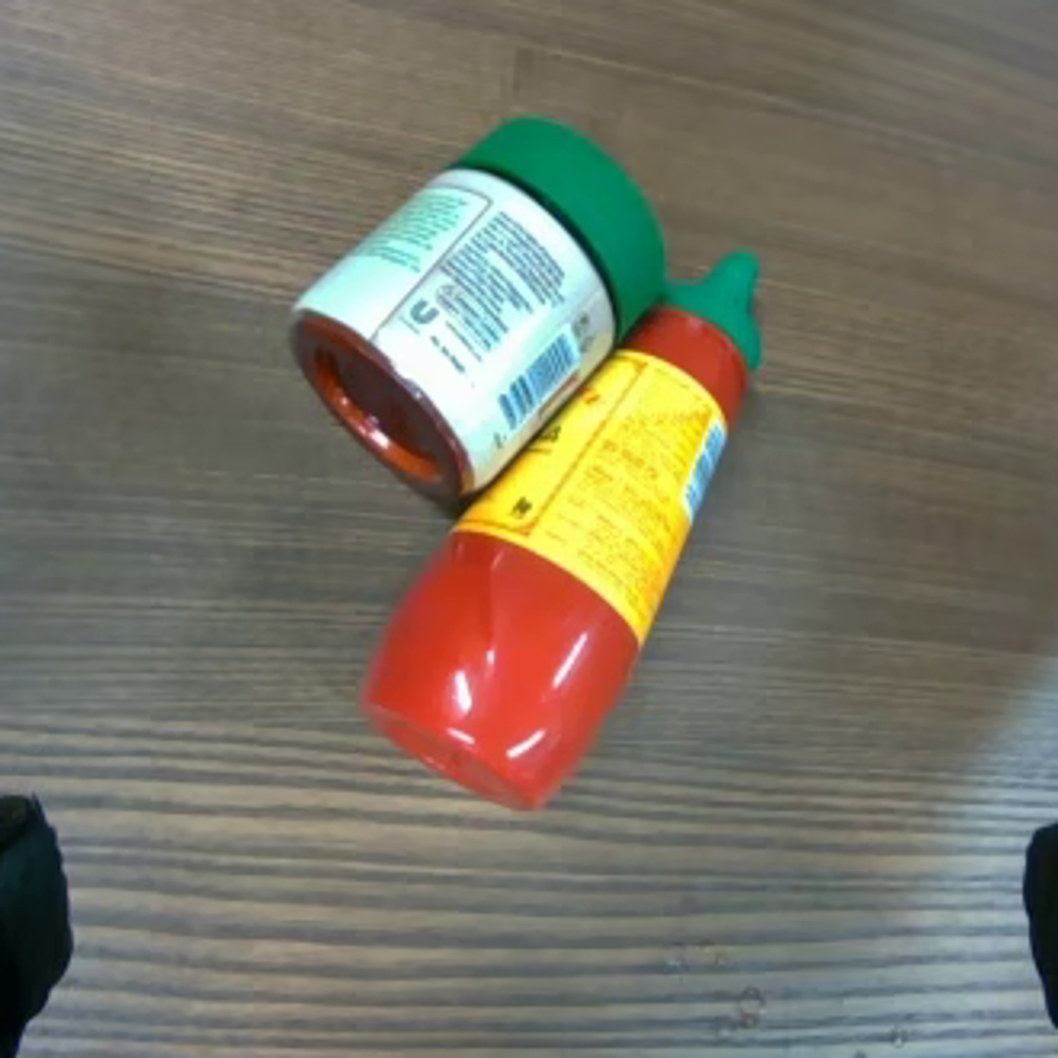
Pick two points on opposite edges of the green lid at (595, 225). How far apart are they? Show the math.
Physical span ≈ 6.2 cm
Endpoints: (501, 125), (662, 296)
Apparent span = √((662 − 501)² + (296 − 125)²) = 235 px
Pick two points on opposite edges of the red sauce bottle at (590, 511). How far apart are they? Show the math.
Physical span ≈ 4.9 cm
Endpoints: (512, 466), (676, 561)
Apparent span = √((676 − 512)² + (561 − 466)²) = 190 px
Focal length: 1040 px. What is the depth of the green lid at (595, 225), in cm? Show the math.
Depth = focal length × physical span / apparent span = 1040 × 6.2 / 235 = 27.4 cm
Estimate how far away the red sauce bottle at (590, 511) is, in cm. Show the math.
Depth = focal length × physical span / apparent span = 1040 × 4.9 / 190 = 26.8 cm
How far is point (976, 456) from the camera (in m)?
0.38
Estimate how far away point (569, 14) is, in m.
0.35
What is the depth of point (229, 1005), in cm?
26.4
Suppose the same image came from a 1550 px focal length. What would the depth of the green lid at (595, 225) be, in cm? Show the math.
Depth = focal length × physical span / apparent span = 1550 × 6.2 / 235 = 40.9 cm
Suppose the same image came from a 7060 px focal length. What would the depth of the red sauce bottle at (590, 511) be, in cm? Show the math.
Depth = focal length × physical span / apparent span = 7060 × 4.9 / 190 = 182.1 cm
